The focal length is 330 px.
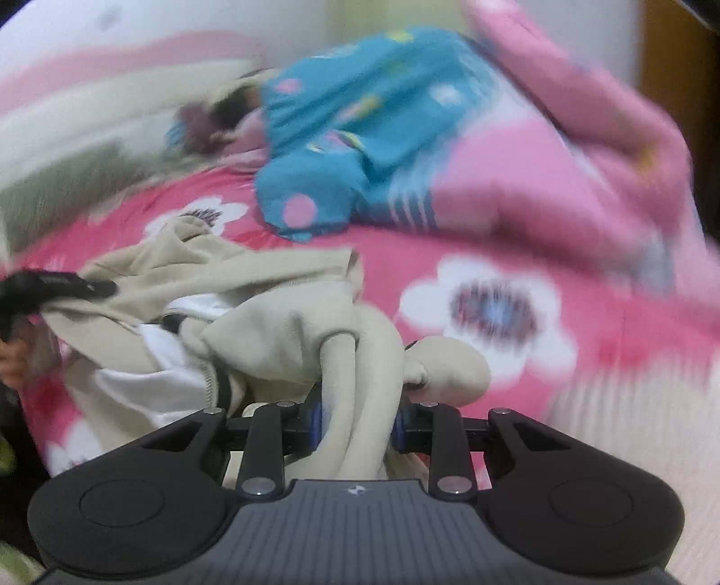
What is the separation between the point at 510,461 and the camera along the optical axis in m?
0.07

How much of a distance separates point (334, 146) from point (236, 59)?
1164mm

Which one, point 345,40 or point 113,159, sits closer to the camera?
point 113,159

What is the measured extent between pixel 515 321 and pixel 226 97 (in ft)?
4.05

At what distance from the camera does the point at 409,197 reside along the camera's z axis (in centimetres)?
55.2

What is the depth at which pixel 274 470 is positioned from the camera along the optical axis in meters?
0.07

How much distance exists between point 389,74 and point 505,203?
1.491 ft

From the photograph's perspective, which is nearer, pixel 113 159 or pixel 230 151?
pixel 113 159

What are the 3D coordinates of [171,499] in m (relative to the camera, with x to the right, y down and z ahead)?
(-0.037, 0.037, 0.051)

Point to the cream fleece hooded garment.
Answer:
(288, 324)

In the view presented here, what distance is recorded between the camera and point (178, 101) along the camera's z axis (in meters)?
1.03

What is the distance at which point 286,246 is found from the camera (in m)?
0.58

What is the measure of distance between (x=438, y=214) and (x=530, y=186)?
171 mm

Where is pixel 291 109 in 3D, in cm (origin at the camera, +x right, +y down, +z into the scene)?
(-16.8, -50.2, 72.0)

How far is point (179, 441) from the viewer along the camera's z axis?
0.08 meters

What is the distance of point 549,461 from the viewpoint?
63 millimetres

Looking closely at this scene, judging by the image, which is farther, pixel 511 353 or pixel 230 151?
pixel 230 151

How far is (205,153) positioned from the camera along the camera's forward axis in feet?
3.45
